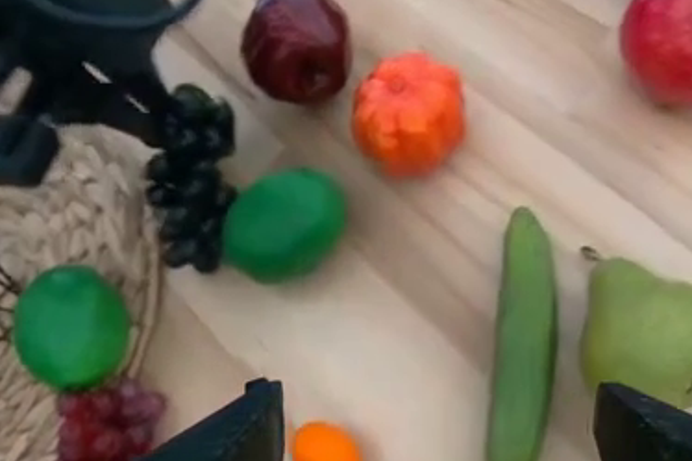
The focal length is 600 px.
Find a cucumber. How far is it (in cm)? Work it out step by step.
Position in the image: (522, 343)
Opposite edges: (495, 345), (558, 350)
Size in the image = √((558 − 495)² + (350 − 345)²) = 63 px
Real size ≈ 3.6 cm
Depth = focal length × real size ÷ size in the image = 600 × 3.6 ÷ 63 = 34.3 cm
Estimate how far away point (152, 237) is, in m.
0.45
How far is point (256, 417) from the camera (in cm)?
8.8
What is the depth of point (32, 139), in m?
0.31
